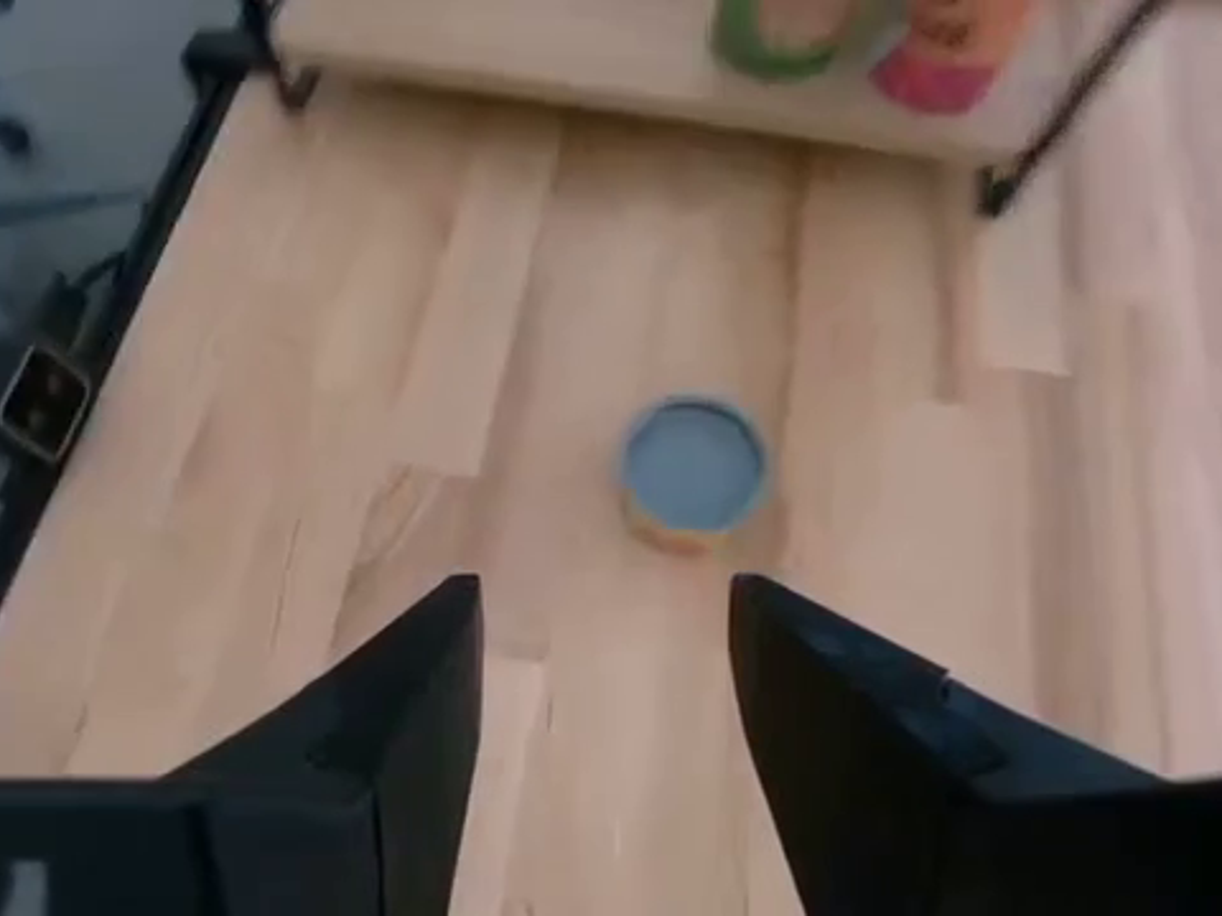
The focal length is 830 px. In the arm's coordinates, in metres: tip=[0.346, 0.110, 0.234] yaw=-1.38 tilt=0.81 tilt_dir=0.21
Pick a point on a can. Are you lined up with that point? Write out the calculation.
Can: pixel (696, 471)
Going straight down, the gripper lands at: (575, 781)
Offset right in the image: about 0.055 m
Offset up in the image: about 0.129 m
Image right, in the arm's axes = (cos(yaw), sin(yaw)) = (cos(-1.38), sin(-1.38)) = (0.190, -0.982)
Image up, in the arm's axes = (-sin(yaw), cos(yaw)) = (0.982, 0.190)
Move = offset right * image right + offset up * image up = 0.055 * (0.190, -0.982) + 0.129 * (0.982, 0.190) = (0.137, -0.030) m
Goal = tip + move = (0.346, 0.110) + (0.137, -0.030) = (0.483, 0.080) m
Distance to move = sqrt(0.137^2 + (-0.030)^2) = 0.140 m
Lined up (within 0.02 m)? 0.140 >= 0.02, so no
